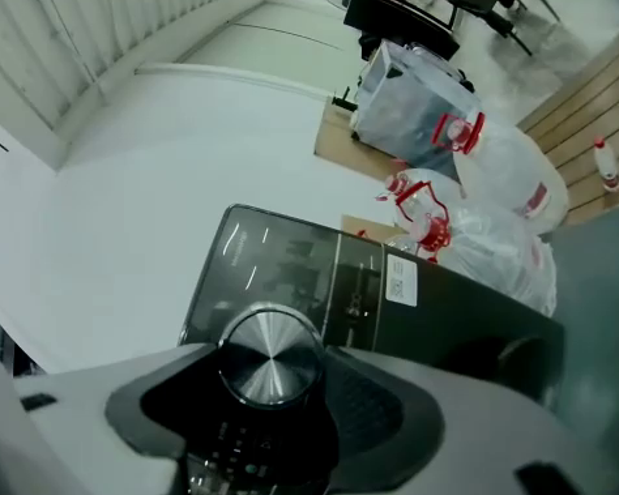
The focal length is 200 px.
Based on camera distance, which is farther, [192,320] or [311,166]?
[311,166]

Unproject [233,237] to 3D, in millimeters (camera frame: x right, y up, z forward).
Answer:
(-48, 7, 119)

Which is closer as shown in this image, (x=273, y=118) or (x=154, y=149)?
(x=154, y=149)

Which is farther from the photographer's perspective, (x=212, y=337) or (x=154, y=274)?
(x=154, y=274)

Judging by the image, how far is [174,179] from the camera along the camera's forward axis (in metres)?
0.842

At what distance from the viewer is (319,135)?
113.4cm

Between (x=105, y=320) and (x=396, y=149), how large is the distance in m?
1.808

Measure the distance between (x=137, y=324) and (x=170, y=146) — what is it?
0.962m

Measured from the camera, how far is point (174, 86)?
992 mm

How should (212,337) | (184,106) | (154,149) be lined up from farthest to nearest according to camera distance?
(184,106) > (154,149) > (212,337)

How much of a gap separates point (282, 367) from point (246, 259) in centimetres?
6.6

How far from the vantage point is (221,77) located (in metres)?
1.110

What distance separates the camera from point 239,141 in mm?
997

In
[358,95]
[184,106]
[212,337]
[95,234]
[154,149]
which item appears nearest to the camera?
[212,337]

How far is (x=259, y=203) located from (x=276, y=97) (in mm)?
853

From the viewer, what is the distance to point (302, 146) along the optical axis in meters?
1.096

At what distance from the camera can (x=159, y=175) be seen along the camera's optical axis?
82.3 cm

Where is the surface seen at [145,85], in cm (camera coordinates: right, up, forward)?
(-118.5, 127.8, 93.7)

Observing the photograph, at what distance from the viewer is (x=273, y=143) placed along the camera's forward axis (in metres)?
1.053

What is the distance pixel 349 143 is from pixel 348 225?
0.556 meters

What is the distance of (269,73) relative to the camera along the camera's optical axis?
56.46 inches

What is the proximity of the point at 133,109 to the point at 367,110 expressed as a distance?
1509mm

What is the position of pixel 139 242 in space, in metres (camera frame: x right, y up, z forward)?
(-0.796, 0.030, 0.723)
